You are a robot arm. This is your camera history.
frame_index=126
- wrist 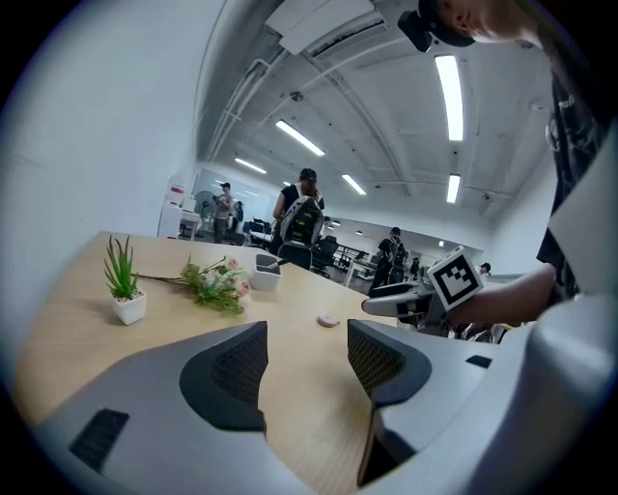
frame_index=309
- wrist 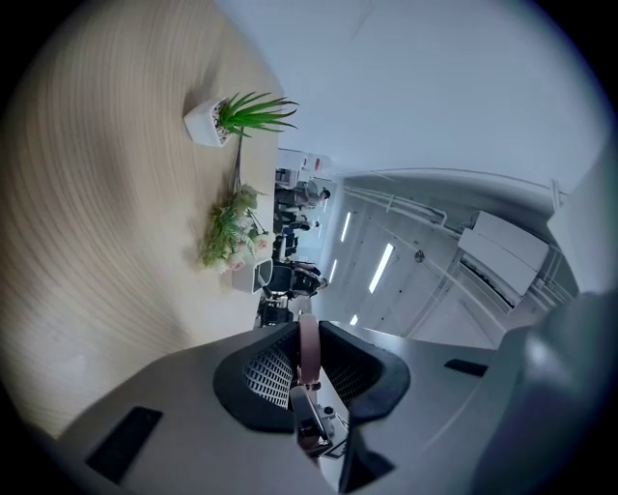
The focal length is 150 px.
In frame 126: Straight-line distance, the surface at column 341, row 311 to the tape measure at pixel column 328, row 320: 11.3 cm.
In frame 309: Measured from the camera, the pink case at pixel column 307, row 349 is 8.7 cm away.
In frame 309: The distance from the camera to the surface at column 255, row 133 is 33.1 cm.
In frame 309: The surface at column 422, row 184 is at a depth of 208.7 cm.
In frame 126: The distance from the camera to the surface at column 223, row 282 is 28.8 cm.
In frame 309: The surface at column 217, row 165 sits 21.4 cm from the camera.
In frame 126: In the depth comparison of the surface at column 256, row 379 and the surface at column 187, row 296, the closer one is the surface at column 256, row 379.
